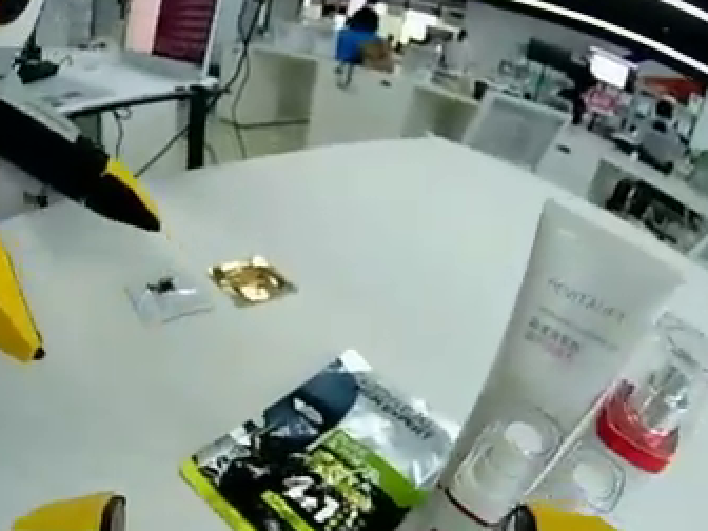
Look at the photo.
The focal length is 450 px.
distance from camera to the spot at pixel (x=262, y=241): 48.6 centimetres
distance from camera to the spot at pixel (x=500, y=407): 17.9 centimetres
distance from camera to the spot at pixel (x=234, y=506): 21.3 centimetres
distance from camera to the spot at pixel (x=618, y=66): 388.9 centimetres
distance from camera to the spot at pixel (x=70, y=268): 37.2 centimetres
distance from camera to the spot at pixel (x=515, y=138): 182.1 centimetres
